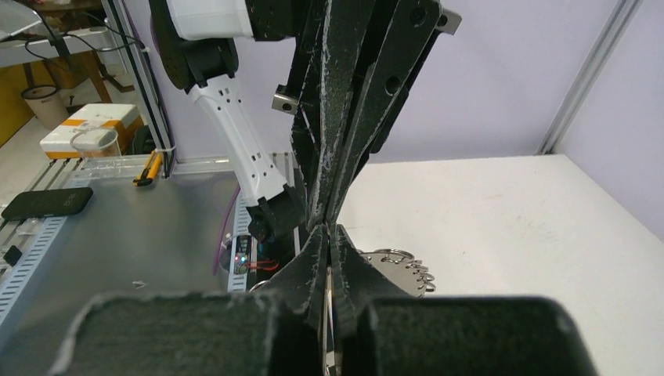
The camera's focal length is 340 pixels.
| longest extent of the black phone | 15.7 centimetres |
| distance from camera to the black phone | 68.8 centimetres |
